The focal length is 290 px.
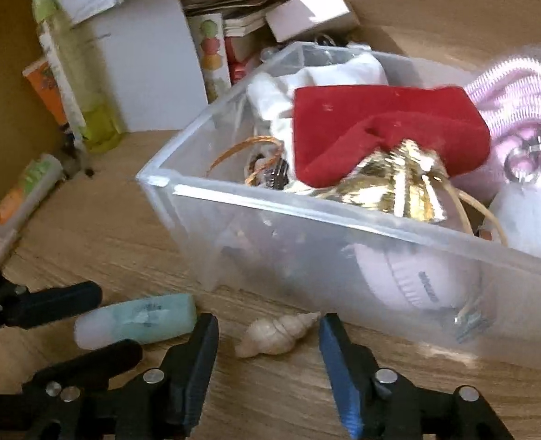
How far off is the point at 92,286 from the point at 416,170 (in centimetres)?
15.8

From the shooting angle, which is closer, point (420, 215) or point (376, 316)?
point (420, 215)

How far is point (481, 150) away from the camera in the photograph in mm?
74

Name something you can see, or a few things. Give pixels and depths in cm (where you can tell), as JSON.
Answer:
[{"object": "clear bin", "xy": [316, 277]}, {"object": "seashell", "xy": [277, 335], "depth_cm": 11.6}]

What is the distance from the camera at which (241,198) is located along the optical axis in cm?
7.7

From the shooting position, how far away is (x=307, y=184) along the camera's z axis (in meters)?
0.088

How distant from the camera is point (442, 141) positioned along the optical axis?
74mm

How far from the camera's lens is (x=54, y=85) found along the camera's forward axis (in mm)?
252

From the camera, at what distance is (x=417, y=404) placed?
0.194ft

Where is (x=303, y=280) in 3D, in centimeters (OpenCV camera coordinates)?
(1.3, 2.3, 10.7)

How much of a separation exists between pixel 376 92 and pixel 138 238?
16.5 cm

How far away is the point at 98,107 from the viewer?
25.7 centimetres

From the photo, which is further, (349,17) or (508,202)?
(349,17)

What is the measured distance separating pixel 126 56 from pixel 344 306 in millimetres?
285

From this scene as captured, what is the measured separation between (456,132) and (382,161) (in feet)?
0.099

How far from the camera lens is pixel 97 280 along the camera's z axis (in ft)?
0.527

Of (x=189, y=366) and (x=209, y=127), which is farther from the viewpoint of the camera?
(x=209, y=127)

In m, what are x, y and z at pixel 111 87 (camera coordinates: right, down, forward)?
(-0.171, -0.150, 0.256)
